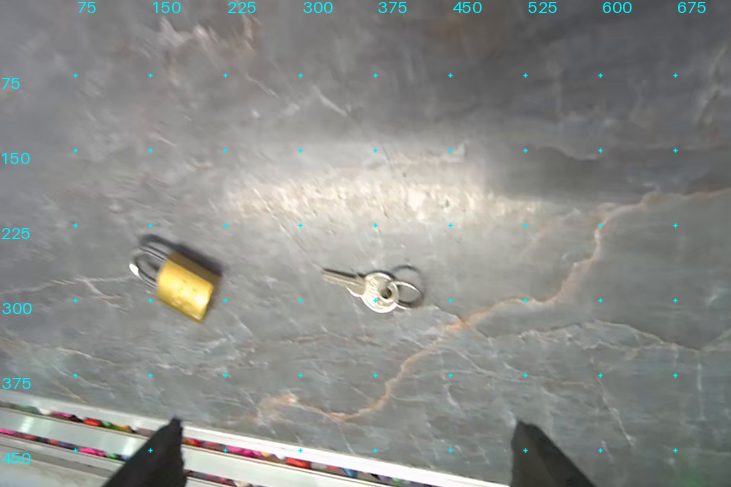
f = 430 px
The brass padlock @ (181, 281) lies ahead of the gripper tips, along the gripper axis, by 3.7 inches.
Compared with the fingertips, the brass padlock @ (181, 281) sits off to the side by 2.8 inches left.
